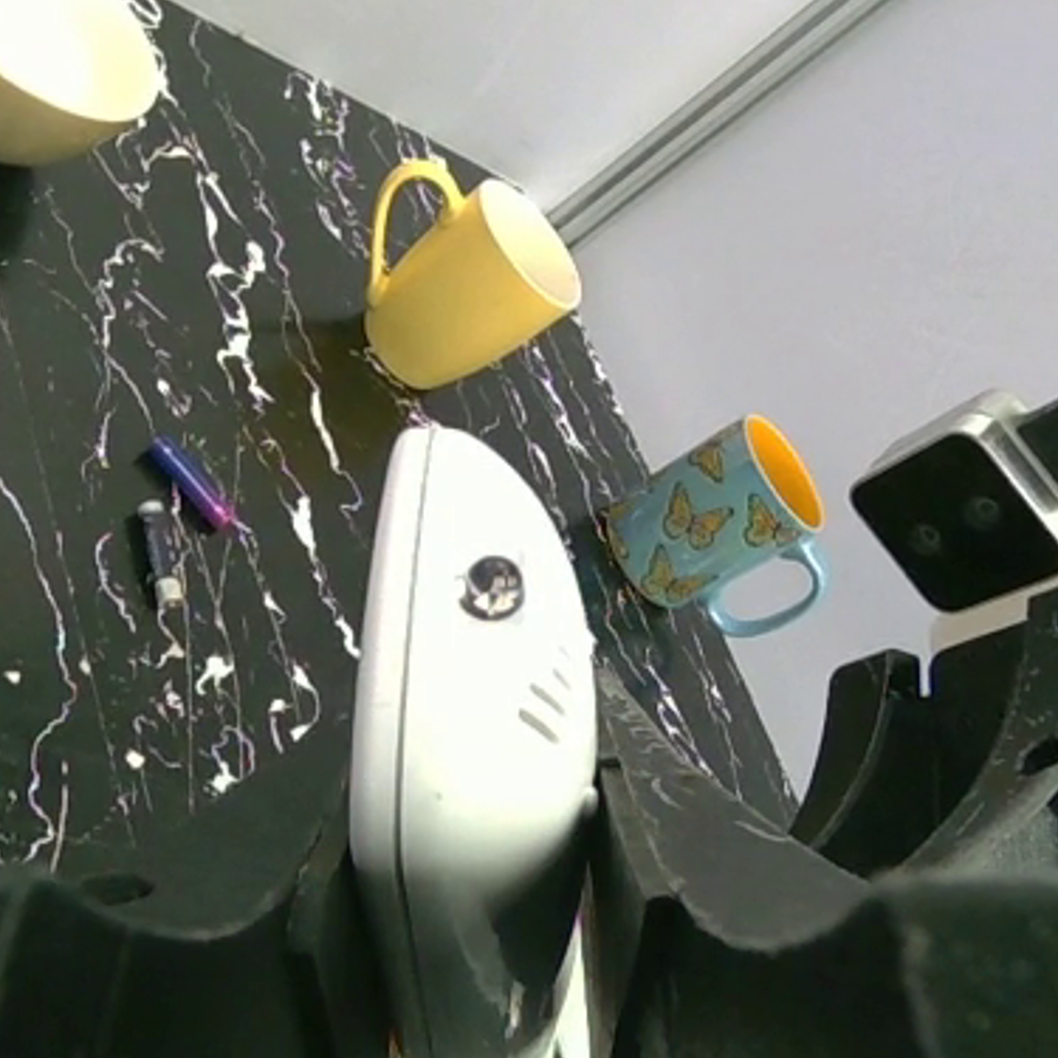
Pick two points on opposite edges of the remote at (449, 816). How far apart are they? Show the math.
True size ≈ 2.1 cm
Edge pixels: (351, 816), (591, 816)
Apparent size = 591 - 351 = 240 px
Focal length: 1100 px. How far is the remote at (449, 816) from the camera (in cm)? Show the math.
Depth = focal length · true size / apparent size = 1100 · 2.1 / 240 = 9.6 cm
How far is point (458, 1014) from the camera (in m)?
0.098
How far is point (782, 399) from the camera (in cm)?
84.7
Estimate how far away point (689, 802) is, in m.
0.096
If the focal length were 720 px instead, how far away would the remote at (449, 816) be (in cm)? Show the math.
Depth = focal length · true size / apparent size = 720 · 2.1 / 240 = 6.3 cm
